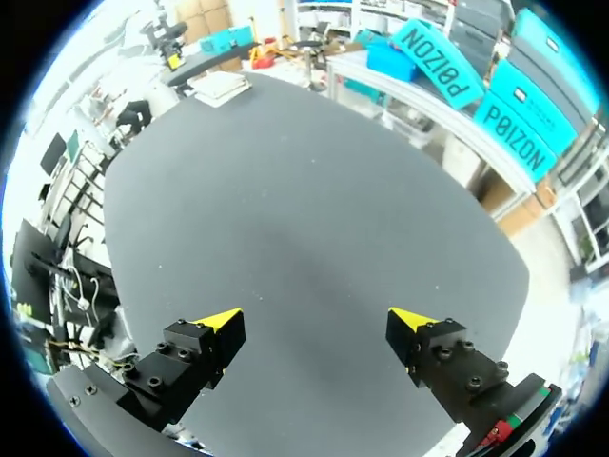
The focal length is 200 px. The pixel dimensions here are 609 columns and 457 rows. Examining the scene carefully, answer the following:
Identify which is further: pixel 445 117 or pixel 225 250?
pixel 445 117

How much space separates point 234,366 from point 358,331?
176mm

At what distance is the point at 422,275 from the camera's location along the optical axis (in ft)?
0.88

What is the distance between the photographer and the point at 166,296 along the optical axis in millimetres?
256

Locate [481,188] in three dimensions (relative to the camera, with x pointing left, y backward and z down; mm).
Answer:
(-1005, -895, -291)

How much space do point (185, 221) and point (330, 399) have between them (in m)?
0.37

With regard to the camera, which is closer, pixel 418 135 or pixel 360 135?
pixel 360 135

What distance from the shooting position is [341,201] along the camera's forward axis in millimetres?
316

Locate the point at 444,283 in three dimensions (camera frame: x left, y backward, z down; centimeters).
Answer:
(-20.0, -26.0, 7.2)

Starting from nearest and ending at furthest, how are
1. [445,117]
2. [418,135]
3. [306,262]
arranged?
1. [306,262]
2. [445,117]
3. [418,135]

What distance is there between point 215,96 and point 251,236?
0.49 metres

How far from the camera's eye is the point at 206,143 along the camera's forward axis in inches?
15.41

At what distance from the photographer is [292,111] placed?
1.386ft

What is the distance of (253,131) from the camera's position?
1.296 ft

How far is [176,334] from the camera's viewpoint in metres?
0.06

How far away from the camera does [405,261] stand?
27.6 centimetres

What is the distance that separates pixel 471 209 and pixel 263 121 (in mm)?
497

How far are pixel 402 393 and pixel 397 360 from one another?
0.06m

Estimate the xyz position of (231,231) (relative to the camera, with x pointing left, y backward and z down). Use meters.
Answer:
(0.132, -0.299, -0.008)

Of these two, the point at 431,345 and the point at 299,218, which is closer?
the point at 431,345

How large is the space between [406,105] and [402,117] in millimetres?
183

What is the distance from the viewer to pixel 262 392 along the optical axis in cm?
20.4

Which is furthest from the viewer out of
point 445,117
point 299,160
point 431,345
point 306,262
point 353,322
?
point 445,117
